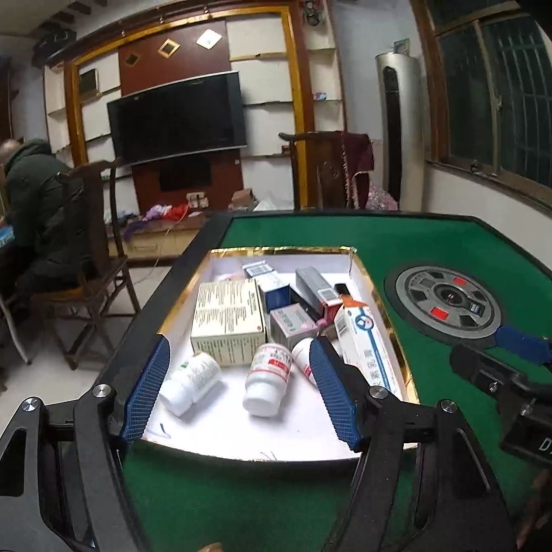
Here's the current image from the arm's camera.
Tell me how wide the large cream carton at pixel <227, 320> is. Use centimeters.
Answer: Roughly 7.0 cm
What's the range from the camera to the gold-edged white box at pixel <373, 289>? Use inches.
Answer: Roughly 10.8 in
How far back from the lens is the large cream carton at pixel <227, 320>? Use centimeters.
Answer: Roughly 25.0 cm
